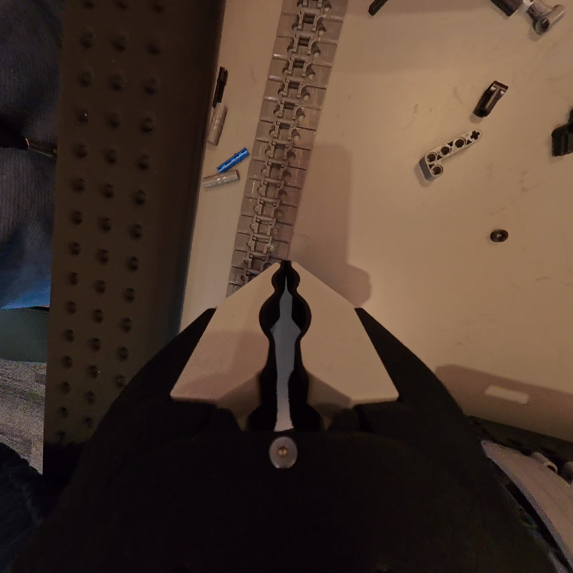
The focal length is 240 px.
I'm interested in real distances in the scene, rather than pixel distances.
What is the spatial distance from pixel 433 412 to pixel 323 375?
1.11 inches

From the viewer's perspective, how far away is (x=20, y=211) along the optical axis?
0.626ft

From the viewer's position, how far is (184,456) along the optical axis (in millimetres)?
49

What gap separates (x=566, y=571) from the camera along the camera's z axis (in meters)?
0.077

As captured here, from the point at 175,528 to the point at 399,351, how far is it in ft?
0.226

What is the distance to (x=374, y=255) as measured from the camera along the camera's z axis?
159 millimetres

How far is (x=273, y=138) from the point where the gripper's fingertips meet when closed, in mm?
81

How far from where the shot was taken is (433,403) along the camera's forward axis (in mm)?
63

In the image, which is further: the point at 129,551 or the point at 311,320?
the point at 311,320

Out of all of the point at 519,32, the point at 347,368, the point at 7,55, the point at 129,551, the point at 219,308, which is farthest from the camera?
the point at 7,55

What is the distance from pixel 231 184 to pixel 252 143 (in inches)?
1.18

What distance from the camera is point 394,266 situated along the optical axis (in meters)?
0.158

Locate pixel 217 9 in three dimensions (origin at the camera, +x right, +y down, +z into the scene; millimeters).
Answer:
(-42, -168, 146)

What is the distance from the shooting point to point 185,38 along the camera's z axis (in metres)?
0.140

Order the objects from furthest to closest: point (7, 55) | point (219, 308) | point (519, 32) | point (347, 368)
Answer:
point (7, 55), point (519, 32), point (219, 308), point (347, 368)

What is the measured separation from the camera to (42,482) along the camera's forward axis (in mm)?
201

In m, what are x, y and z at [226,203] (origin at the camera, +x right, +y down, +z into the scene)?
(-0.042, -0.058, 0.169)

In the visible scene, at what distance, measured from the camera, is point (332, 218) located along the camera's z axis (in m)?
0.160

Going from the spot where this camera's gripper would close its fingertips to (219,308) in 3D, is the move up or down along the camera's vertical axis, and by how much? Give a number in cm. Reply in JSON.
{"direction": "down", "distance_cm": 2.3}

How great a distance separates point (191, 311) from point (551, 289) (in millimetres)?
236

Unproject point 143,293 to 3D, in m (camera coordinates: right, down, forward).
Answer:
(-0.097, 0.005, 0.164)

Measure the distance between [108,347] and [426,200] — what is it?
0.237 metres

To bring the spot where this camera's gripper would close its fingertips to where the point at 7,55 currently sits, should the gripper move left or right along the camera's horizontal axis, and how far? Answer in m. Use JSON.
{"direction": "left", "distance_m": 0.208}

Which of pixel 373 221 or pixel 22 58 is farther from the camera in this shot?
pixel 22 58

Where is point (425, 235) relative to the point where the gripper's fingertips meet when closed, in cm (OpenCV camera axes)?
(8.8, -1.8, 0.0)

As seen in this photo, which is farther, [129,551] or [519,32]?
[519,32]

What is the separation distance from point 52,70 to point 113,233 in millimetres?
173
